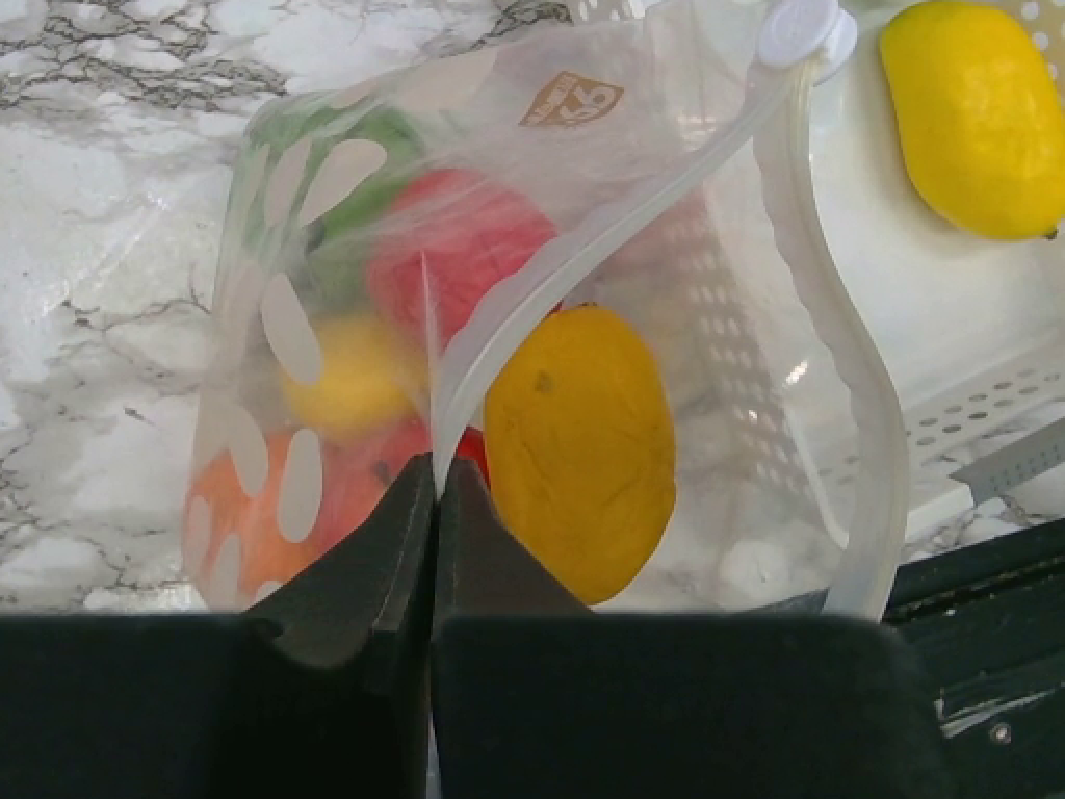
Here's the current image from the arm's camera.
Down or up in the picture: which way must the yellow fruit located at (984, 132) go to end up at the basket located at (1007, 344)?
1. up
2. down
2.
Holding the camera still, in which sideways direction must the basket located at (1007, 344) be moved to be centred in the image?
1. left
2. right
1.
